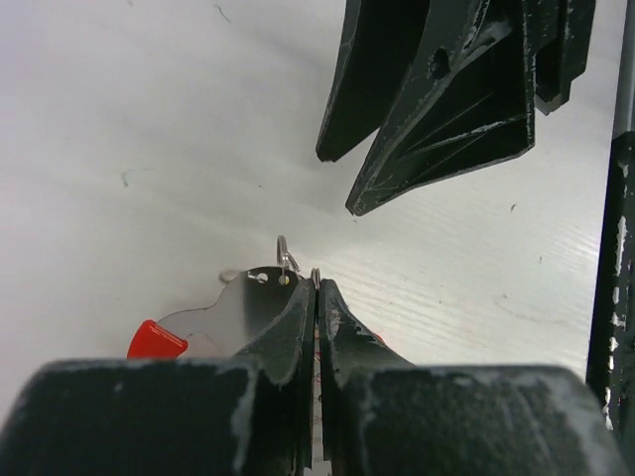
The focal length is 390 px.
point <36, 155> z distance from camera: 21.4 cm.
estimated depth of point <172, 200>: 22.2 cm.
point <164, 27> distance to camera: 25.1 cm.
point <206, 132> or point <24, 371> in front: Point <24, 371>.
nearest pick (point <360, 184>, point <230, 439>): Point <230, 439>.
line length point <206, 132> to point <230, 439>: 23.1 cm.
